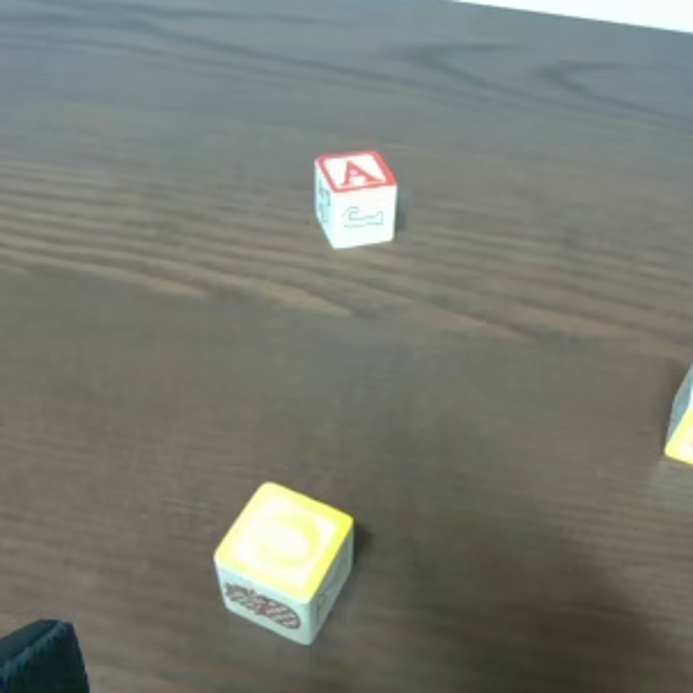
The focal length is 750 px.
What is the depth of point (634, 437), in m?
0.285
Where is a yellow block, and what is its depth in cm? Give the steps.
Position in the image: (287, 535)
Edges: (236, 518), (330, 561)
Apparent size = sqrt((330 - 236)^2 + (561 - 518)^2) = 103 px
Actual size ≈ 3.0 cm
Distance from the camera = focal length * actual size / apparent size = 750 * 3.0 / 103 = 21.8 cm
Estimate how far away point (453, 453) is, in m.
0.273
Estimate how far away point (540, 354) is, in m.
0.310
